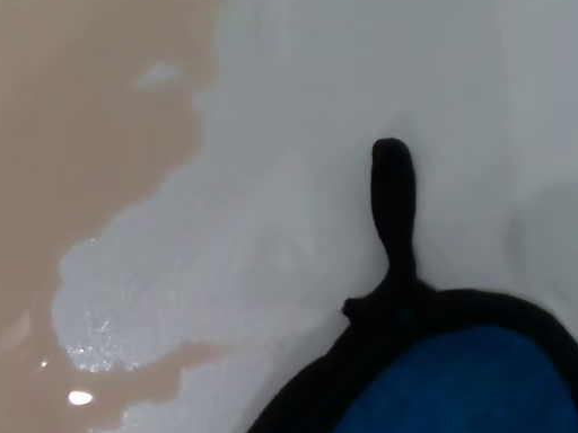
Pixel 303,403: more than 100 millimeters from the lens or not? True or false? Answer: True
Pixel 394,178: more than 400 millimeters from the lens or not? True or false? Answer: False
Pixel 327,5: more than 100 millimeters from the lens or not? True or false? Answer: True
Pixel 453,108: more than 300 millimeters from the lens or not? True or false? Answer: False
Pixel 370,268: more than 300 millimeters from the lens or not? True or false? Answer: False
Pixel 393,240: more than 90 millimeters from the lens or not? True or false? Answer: True
